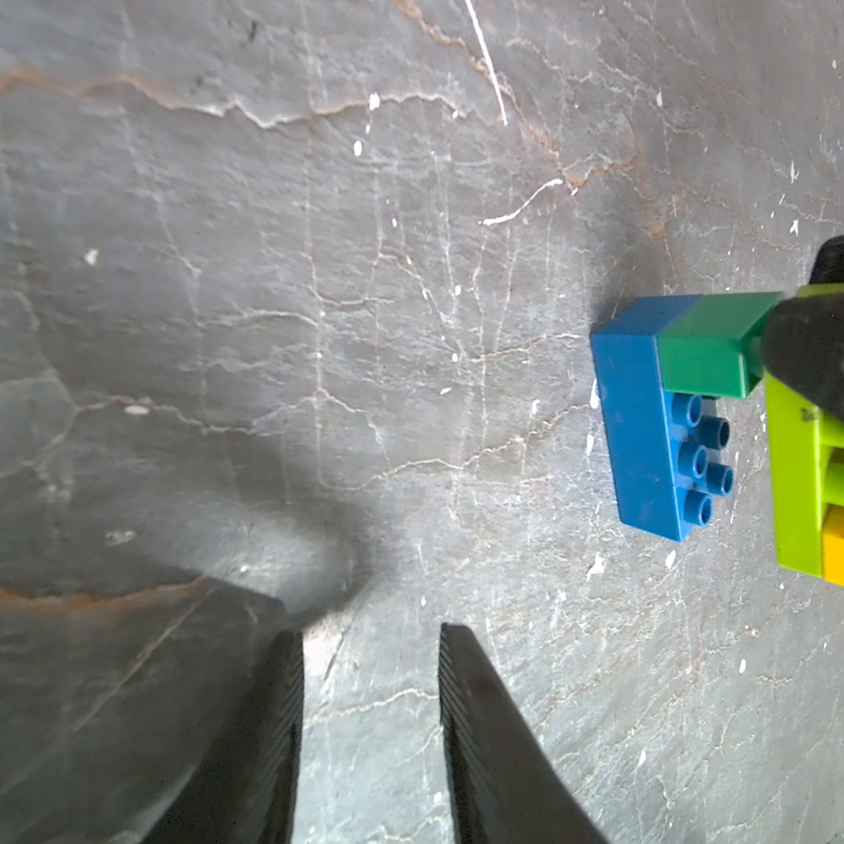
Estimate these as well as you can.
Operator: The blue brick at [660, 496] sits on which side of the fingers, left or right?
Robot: Right
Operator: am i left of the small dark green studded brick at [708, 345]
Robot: Yes
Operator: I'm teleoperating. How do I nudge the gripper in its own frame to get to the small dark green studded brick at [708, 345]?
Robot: Right 8.3 cm, up 4.1 cm, forward 5.0 cm
